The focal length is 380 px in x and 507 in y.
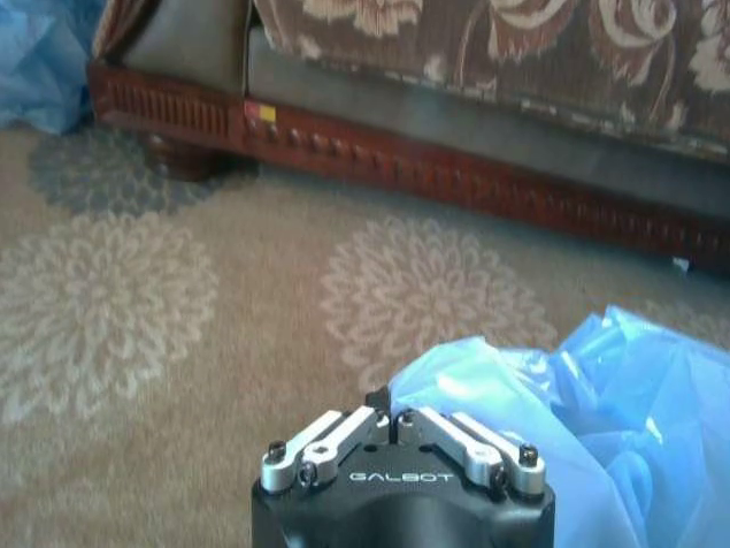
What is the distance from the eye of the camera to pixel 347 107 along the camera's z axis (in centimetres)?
68.5

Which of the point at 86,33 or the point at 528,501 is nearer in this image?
the point at 528,501

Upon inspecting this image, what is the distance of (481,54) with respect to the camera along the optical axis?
0.557 m

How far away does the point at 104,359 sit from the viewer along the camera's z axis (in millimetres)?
493

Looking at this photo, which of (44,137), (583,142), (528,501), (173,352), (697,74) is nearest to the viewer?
(528,501)

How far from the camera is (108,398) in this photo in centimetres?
46.3

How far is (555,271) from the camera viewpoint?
832 millimetres

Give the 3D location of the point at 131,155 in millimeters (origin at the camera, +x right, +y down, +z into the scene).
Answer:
(-487, -185, 786)

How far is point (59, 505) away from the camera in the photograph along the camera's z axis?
38.3 cm

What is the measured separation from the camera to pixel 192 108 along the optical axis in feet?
2.210

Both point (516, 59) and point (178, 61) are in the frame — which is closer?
point (516, 59)

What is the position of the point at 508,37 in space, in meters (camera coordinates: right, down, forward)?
(0.212, -0.261, 0.548)

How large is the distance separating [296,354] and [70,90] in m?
0.653

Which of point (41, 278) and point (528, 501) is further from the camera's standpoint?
point (41, 278)

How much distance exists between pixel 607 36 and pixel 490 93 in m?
0.174

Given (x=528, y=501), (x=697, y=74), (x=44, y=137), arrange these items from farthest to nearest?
1. (x=44, y=137)
2. (x=697, y=74)
3. (x=528, y=501)

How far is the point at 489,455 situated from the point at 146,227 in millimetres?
698

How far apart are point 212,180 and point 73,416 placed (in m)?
0.442

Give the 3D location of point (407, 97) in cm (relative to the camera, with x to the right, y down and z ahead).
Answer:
(7.6, -23.6, 66.7)

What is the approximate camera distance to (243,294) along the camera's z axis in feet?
2.008

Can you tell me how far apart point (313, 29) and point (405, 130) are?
8.92 inches

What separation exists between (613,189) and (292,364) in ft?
2.236

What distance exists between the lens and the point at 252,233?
713 millimetres
